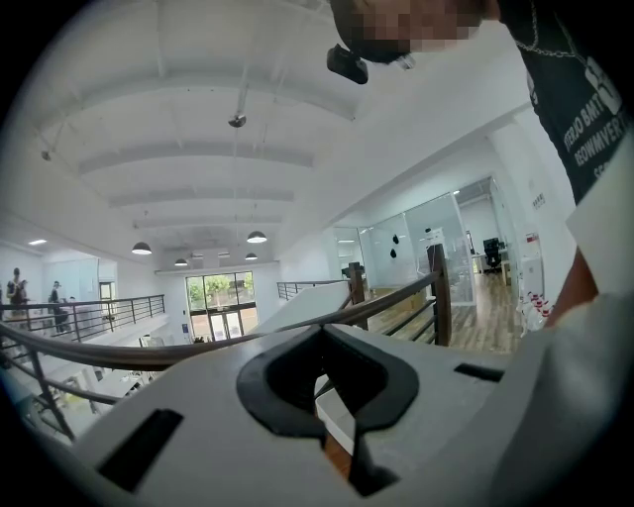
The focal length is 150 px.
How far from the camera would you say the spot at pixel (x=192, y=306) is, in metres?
Approx. 5.833 metres.

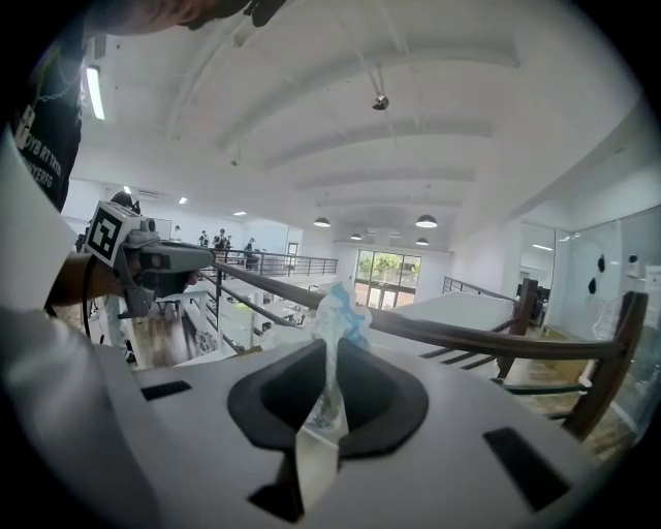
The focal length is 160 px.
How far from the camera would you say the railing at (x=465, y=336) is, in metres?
Approx. 0.413 metres.

